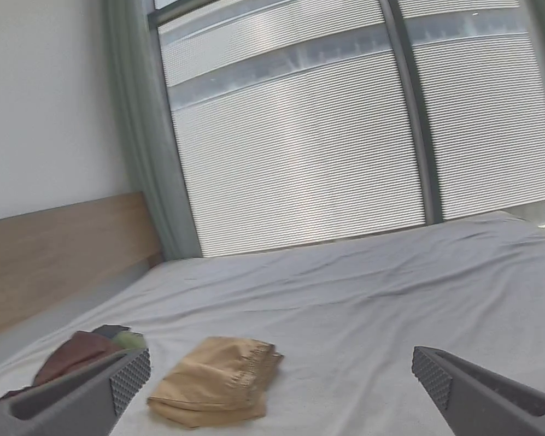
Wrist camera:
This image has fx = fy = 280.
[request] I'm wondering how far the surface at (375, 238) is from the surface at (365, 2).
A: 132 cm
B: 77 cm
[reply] A
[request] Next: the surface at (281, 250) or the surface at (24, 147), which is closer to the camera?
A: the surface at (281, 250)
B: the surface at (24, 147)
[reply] B
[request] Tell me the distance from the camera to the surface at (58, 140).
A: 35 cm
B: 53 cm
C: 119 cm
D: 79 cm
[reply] C
